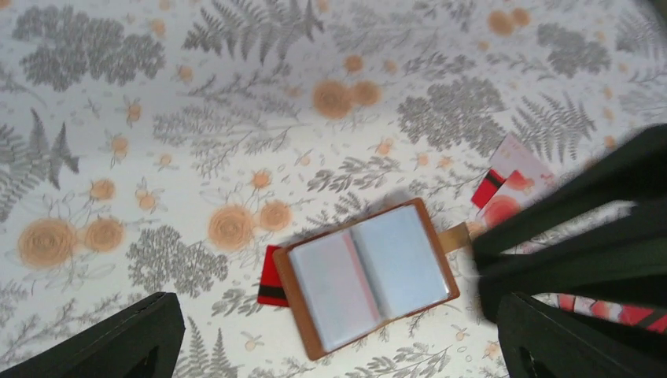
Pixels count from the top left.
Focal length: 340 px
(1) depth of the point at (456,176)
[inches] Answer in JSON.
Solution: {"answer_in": 15.3}
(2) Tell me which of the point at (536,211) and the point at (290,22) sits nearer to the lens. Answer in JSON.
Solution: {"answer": "point at (536,211)"}
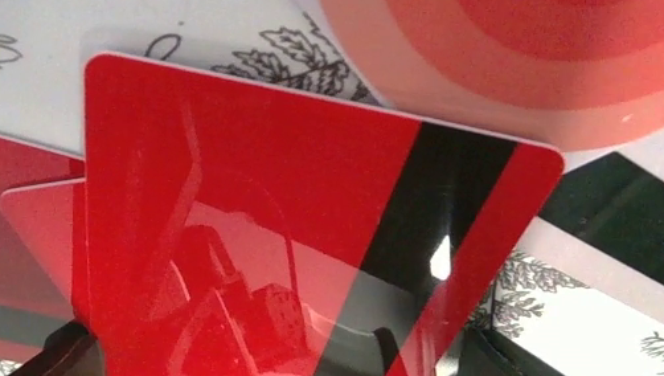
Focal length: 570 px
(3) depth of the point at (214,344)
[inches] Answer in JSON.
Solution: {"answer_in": 3.6}
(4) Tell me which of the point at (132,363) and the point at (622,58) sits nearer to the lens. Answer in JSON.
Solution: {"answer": "point at (622,58)"}
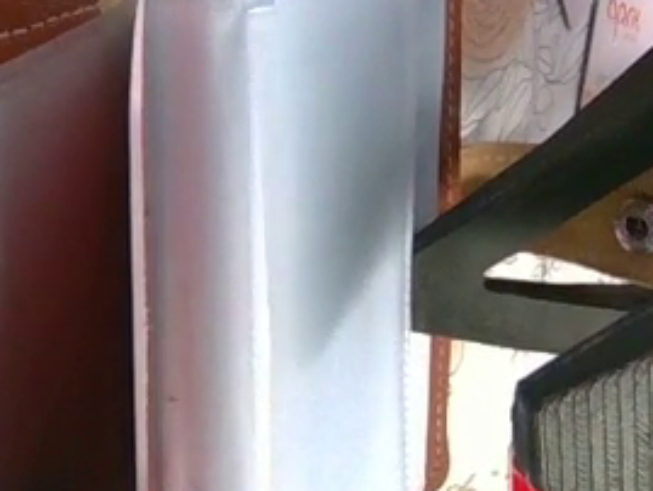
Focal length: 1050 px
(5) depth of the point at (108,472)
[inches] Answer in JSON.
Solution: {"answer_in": 4.6}
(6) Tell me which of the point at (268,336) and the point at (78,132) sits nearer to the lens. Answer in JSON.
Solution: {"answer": "point at (78,132)"}
